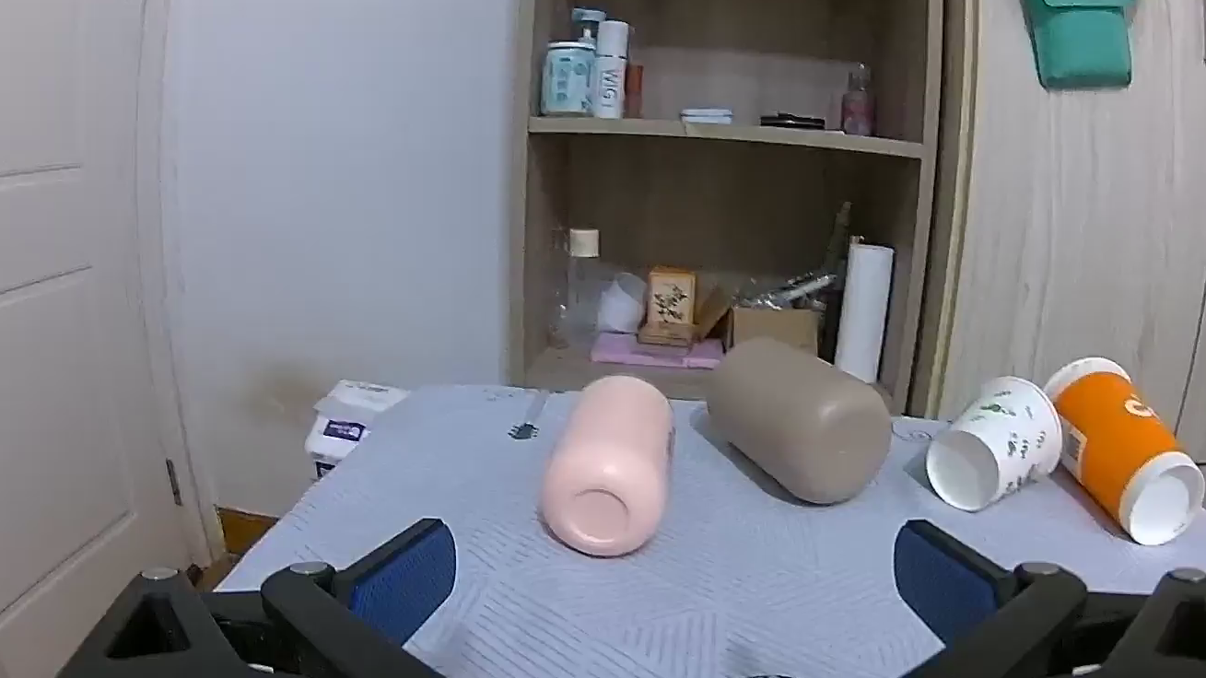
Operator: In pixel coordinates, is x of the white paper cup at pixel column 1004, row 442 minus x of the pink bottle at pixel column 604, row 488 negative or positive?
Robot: positive
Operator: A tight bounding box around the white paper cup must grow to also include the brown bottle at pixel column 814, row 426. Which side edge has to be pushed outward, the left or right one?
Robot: left
